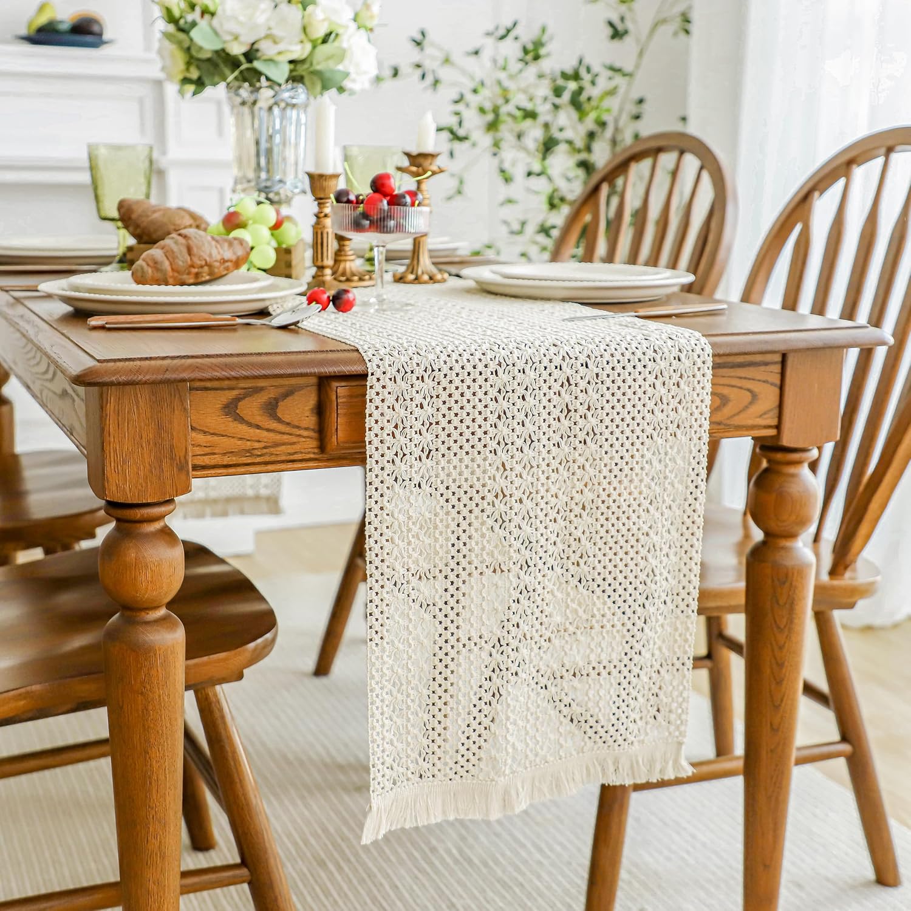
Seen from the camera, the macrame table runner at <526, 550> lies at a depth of 164 cm.
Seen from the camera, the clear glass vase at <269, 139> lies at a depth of 213 cm.
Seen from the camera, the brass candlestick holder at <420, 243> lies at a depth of 204 cm.
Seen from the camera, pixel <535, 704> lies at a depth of 169 cm.
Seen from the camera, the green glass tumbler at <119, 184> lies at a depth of 213 cm.
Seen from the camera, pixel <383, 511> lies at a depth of 158 cm.
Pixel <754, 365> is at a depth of 169 cm.
